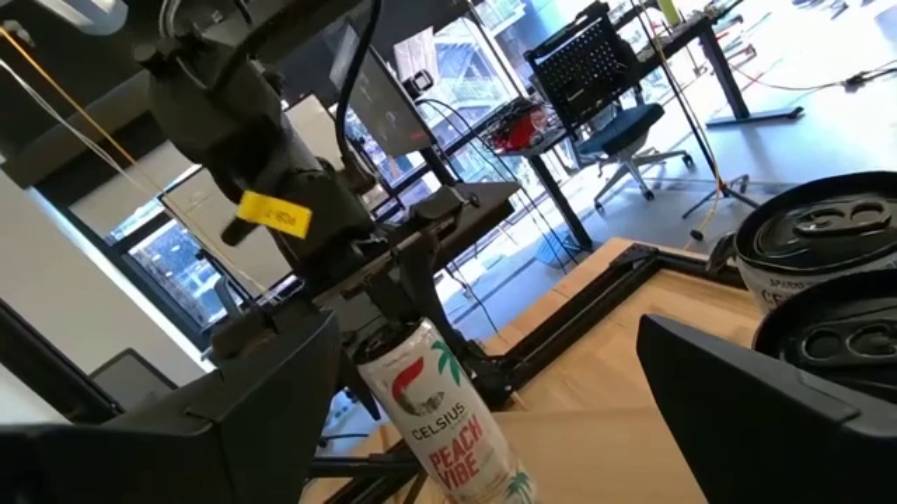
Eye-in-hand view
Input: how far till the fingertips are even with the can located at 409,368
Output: The forward offset of the can located at 409,368 from the gripper's fingertips along the gripper's pointing direction is 136 mm.
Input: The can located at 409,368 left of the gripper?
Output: yes
